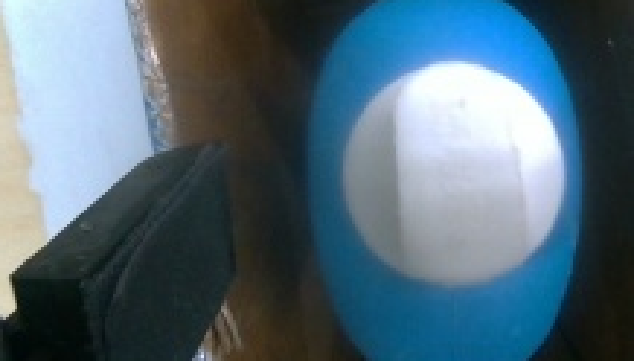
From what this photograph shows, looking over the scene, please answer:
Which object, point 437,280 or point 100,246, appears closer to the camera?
point 100,246

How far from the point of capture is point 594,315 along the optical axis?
0.614 feet

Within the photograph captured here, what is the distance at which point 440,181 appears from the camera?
8.4 cm

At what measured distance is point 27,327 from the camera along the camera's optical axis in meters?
0.07

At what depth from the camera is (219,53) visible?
0.15 m

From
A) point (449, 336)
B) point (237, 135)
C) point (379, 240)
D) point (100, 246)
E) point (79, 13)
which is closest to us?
point (100, 246)

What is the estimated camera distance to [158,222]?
7.9 cm

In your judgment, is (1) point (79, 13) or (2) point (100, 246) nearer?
(2) point (100, 246)

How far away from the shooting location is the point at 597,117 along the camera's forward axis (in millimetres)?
155

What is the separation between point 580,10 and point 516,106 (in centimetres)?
9.4

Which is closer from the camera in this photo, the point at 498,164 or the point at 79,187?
the point at 498,164

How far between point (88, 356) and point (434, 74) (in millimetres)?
51

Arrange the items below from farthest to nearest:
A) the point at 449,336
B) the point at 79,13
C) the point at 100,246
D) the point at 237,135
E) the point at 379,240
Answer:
the point at 79,13 → the point at 237,135 → the point at 449,336 → the point at 379,240 → the point at 100,246

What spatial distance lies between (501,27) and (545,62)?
0.43 inches

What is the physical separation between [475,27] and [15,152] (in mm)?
275

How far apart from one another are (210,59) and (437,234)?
82mm

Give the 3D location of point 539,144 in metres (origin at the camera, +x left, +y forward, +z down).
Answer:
(-0.031, 0.085, -0.005)

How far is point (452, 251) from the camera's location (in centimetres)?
8.8

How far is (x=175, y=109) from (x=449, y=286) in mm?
65

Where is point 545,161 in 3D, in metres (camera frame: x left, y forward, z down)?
(-0.032, 0.086, -0.003)

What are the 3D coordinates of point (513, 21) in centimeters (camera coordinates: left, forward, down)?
(-3.8, 11.6, -3.0)

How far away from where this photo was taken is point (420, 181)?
8.5 cm

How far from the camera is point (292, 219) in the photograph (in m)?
0.20
